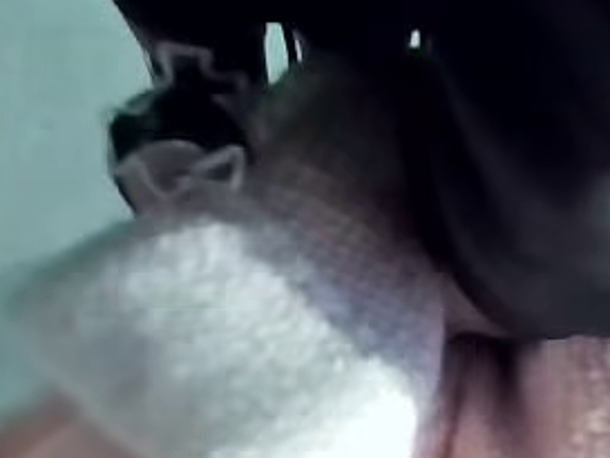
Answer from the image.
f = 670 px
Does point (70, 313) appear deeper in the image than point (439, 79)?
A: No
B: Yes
B
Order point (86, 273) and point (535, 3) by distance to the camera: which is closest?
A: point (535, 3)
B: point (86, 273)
A
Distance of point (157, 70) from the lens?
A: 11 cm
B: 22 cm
A
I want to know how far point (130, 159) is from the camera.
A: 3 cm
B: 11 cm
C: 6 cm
B
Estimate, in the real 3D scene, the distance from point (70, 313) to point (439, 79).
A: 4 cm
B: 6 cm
B
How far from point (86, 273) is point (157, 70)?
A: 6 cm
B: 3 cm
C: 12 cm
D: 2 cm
B
